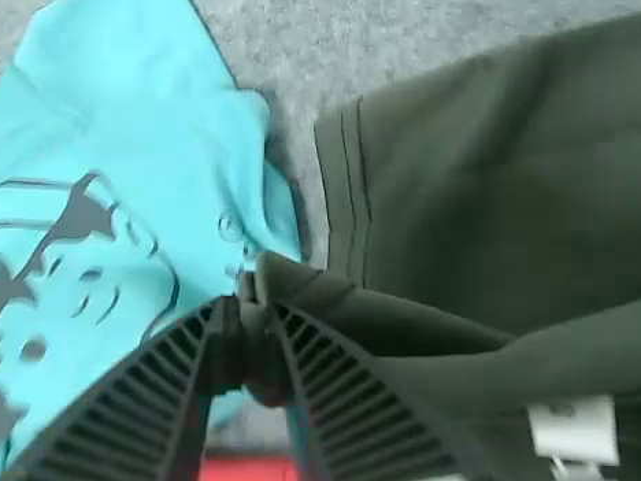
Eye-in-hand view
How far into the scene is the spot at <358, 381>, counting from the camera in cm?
Around 10.4 cm.

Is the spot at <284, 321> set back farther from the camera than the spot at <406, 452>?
Yes.

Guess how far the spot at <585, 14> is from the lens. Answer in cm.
Around 24.9 cm.

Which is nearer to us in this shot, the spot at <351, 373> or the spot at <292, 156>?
The spot at <351, 373>.

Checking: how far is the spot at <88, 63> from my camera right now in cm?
Around 27.8 cm.

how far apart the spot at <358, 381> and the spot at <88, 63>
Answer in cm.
Around 23.3 cm.

